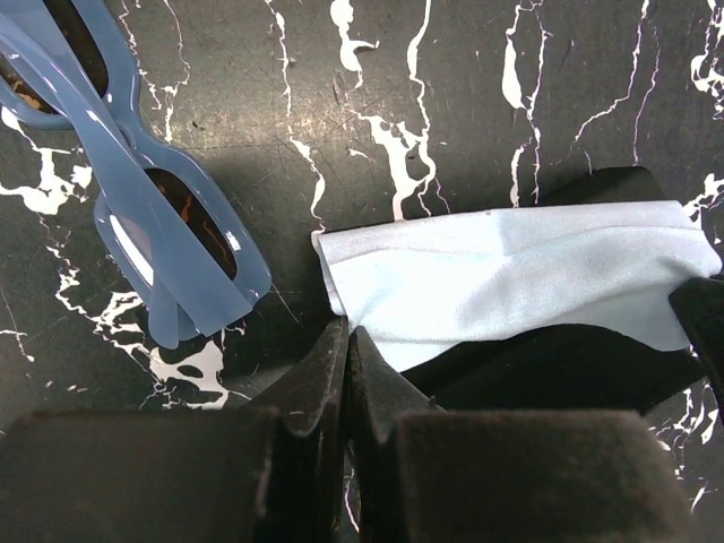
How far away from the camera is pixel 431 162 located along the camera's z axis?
0.182 metres

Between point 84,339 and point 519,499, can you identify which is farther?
point 84,339

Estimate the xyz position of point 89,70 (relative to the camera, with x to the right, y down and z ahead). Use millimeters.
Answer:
(-86, -67, 143)

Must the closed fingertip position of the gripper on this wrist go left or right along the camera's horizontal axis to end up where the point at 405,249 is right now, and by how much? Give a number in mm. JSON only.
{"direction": "right", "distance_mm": 19}

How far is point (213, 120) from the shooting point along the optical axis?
15.9 centimetres

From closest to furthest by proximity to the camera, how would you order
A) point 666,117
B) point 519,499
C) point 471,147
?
point 519,499 < point 471,147 < point 666,117

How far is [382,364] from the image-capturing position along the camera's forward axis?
0.335 ft

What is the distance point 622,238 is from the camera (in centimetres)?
14.1

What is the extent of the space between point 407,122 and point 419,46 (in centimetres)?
2.9

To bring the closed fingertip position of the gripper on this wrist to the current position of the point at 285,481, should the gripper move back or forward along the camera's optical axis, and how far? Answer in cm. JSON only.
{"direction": "back", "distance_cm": 10.4}

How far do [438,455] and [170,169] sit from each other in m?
0.152

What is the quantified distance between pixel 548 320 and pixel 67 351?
0.172 m

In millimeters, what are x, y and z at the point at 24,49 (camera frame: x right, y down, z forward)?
(-88, -60, 117)

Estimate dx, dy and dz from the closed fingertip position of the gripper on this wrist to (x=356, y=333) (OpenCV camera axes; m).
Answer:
(0.003, -0.002, -0.019)

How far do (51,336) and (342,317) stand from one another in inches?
4.30

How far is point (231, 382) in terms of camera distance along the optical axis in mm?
182

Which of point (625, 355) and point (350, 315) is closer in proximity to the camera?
point (350, 315)

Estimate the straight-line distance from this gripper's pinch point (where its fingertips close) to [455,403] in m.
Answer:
0.057

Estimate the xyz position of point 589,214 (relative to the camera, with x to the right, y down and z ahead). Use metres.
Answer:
(0.079, -0.020, 0.147)

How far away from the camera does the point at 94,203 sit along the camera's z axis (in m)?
0.155

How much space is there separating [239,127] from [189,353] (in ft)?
0.292

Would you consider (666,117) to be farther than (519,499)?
Yes

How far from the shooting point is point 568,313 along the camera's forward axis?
0.475 ft

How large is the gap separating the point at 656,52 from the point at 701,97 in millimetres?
35

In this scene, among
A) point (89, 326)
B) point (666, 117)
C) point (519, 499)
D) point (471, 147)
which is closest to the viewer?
point (519, 499)

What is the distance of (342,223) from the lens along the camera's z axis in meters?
0.179

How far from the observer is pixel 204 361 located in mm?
177
